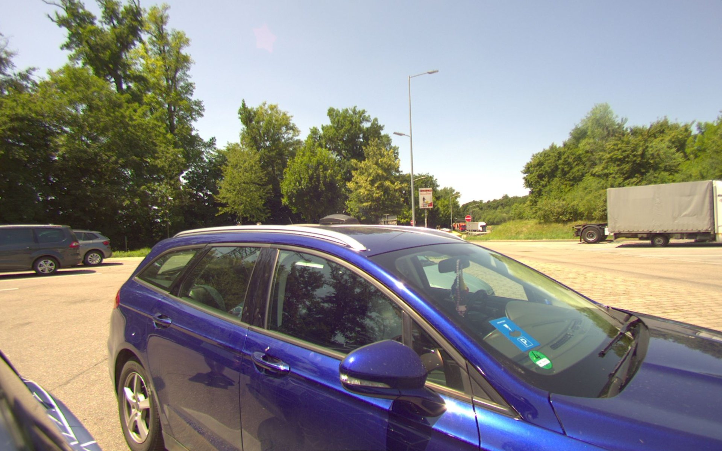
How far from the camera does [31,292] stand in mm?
9253

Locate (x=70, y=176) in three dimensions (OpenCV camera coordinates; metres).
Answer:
(-18.26, -2.97, 24.07)

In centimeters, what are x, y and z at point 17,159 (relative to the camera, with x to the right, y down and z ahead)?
(-1870, -350, 2078)

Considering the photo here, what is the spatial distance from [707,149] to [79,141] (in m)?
54.6

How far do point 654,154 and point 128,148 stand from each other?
4479 centimetres

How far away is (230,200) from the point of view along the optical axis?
3338cm

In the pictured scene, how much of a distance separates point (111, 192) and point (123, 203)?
1.24m

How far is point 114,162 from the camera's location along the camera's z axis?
24.8m

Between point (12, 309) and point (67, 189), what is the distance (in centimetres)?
2247

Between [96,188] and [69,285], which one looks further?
[96,188]

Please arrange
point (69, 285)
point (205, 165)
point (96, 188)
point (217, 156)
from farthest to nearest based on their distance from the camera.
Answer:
point (217, 156) → point (205, 165) → point (96, 188) → point (69, 285)

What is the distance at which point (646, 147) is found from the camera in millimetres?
34410

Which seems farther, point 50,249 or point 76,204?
point 76,204

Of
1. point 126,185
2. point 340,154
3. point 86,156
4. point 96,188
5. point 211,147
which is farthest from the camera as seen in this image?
point 340,154

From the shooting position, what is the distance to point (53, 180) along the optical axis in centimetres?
2446

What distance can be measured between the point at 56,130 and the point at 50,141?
1.53m

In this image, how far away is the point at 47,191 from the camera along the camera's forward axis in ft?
75.3

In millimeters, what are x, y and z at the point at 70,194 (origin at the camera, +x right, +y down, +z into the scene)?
(-18686, -1911, 24600)

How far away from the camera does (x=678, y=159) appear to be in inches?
1489

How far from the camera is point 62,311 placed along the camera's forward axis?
7125mm

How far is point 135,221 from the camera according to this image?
1203 inches

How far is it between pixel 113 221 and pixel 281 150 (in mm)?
23393

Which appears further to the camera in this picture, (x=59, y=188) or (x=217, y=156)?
(x=217, y=156)
